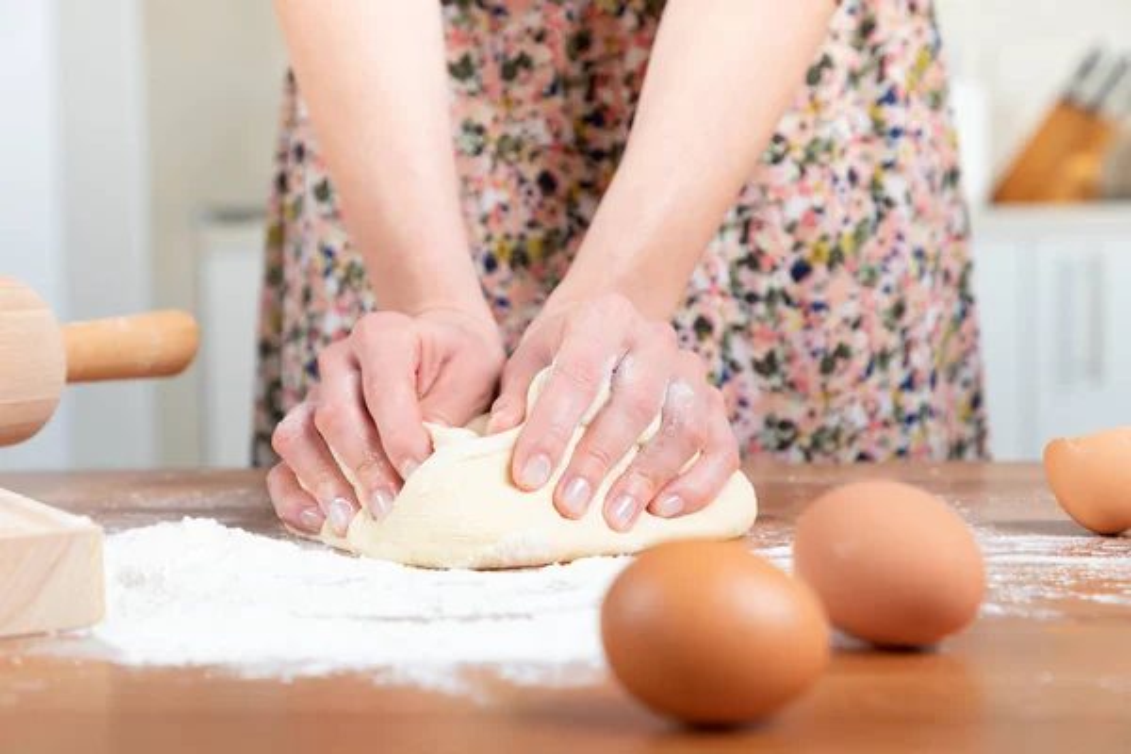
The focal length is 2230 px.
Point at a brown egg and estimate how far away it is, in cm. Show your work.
Pixel: (713, 634)
Endpoints: (602, 613), (828, 655)
Apparent size = √((828 − 602)² + (655 − 613)²) = 230 px
Real size ≈ 6.2 cm
Depth = focal length × real size ÷ apparent size = 2230 × 6.2 ÷ 230 = 60.1 cm
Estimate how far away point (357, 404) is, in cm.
88.3
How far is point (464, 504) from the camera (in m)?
0.83
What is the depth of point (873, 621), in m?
0.67
